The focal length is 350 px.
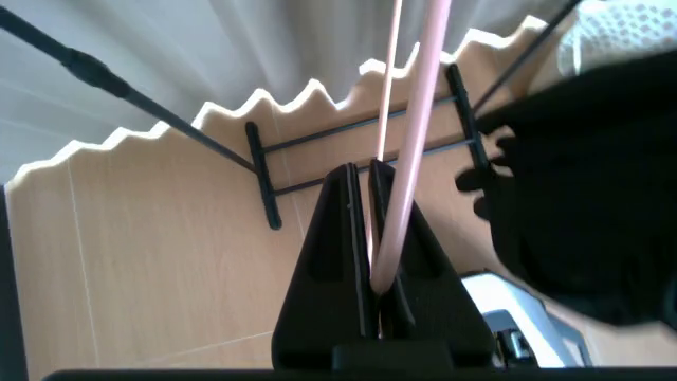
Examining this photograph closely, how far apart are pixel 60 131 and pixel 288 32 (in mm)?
882

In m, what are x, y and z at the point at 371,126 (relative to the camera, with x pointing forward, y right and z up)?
(1.268, 0.126, 0.233)

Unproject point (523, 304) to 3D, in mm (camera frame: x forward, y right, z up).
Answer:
(908, 488, -299)

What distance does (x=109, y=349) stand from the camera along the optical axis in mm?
1220

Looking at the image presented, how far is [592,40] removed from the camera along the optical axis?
1102 mm

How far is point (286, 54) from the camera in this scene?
100.8 cm

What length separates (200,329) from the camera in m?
1.211

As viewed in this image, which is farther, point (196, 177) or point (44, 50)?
point (196, 177)

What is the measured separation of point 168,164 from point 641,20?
5.254 feet

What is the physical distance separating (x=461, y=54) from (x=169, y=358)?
151.0 cm

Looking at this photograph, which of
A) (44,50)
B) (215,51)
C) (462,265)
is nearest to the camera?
(44,50)

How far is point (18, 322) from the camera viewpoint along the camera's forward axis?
4.065 ft

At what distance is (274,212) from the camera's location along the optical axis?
123.5 cm

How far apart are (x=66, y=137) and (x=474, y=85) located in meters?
1.473

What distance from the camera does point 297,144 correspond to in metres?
1.282

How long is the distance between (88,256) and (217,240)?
0.501 metres

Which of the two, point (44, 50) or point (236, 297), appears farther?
point (236, 297)

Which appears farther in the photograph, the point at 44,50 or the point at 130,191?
the point at 130,191

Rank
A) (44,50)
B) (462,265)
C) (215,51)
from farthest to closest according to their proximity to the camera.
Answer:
(462,265)
(215,51)
(44,50)

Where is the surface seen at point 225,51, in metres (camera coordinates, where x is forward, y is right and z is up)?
(0.963, -0.309, 0.386)

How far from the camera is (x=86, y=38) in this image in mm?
779

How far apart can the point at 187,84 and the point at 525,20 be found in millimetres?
1191

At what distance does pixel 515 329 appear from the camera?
92.7cm
